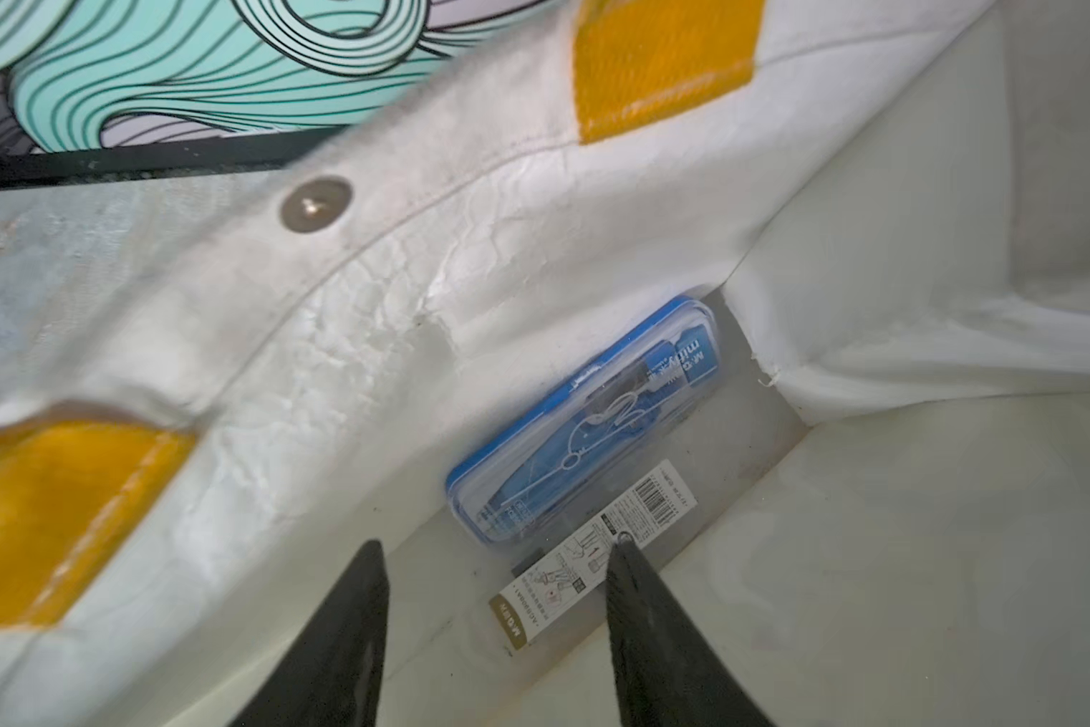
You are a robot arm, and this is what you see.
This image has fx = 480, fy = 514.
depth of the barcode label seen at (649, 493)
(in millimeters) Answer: It's roughly 244 mm from the lens.
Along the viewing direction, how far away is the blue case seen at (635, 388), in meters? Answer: Its depth is about 0.234 m.
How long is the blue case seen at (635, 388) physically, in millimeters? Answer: 149 mm.
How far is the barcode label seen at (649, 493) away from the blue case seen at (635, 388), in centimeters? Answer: ~5.3 cm
